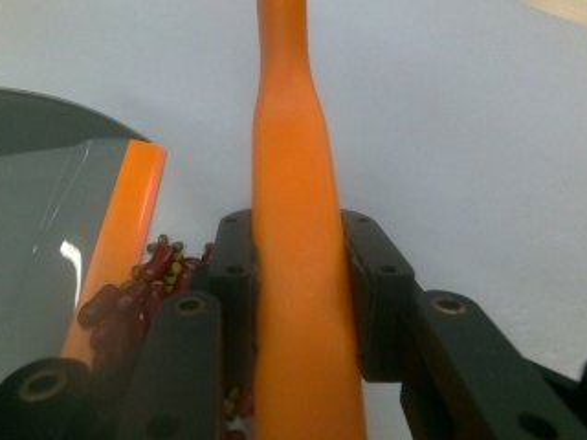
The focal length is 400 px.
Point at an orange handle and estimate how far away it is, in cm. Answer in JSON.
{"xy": [309, 380], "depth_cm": 7.5}
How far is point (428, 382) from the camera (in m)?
0.065
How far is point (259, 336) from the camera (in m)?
0.082
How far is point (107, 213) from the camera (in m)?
0.164
